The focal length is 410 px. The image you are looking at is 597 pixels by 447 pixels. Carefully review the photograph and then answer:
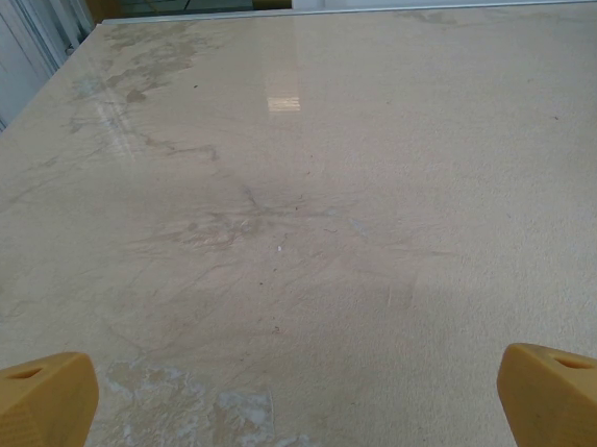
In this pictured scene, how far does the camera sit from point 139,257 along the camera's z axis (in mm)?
209

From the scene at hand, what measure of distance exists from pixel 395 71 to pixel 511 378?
261 millimetres

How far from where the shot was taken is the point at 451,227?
20.7 centimetres

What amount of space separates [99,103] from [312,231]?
0.212 m

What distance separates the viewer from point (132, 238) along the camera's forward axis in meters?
0.218

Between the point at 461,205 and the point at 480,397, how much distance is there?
98mm

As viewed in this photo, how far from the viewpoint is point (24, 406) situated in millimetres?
71

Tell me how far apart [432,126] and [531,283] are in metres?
0.118

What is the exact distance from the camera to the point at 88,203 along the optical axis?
0.238 metres

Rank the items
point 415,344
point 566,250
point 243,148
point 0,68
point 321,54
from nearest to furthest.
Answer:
point 415,344
point 566,250
point 243,148
point 321,54
point 0,68

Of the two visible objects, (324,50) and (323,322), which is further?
(324,50)

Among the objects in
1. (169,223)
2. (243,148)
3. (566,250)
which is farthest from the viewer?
(243,148)

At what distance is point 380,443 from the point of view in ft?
0.482

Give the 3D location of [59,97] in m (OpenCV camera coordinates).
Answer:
(-0.193, -0.102, 0.320)

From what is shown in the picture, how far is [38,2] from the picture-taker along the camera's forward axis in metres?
0.389

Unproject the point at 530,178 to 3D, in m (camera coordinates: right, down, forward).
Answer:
(0.128, -0.025, 0.224)

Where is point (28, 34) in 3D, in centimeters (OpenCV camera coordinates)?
(-26.4, -18.5, 38.5)

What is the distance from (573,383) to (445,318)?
105mm

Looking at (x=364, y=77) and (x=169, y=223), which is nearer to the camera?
(x=169, y=223)

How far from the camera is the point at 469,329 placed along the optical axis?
0.564 ft

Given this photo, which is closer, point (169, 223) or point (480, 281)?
point (480, 281)

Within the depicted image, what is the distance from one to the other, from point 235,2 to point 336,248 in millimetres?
2320

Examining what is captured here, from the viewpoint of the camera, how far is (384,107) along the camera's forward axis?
0.275 metres
